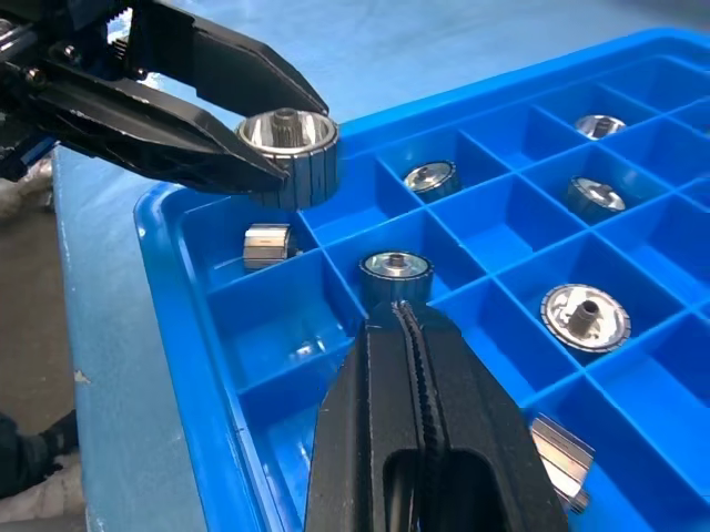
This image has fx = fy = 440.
What distance separates point (396, 169) from the camera?
about 24.5 cm
depth of point (497, 90)
about 24.2 cm
Please verify whether the lens is less than 28 cm from point (215, 432).
yes
